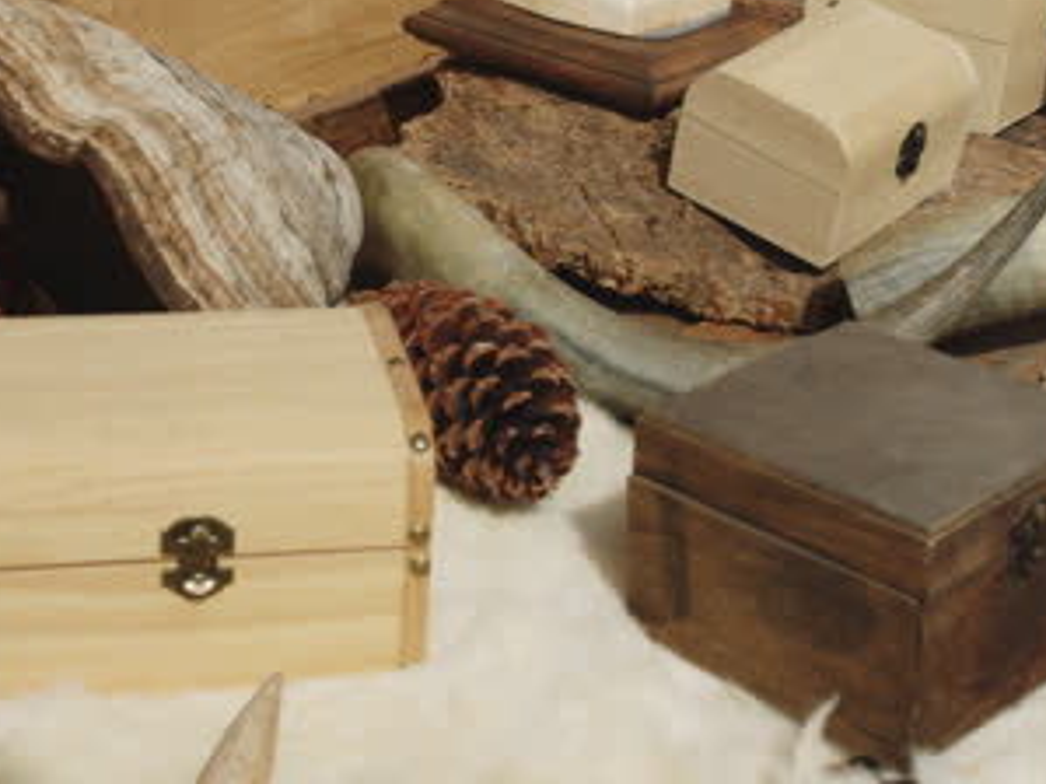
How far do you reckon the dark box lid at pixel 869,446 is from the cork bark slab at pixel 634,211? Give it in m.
0.301 meters

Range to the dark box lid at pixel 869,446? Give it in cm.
81.6 centimeters

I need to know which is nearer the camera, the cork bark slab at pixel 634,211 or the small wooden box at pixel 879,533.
the small wooden box

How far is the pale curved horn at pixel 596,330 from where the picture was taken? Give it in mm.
983 millimeters

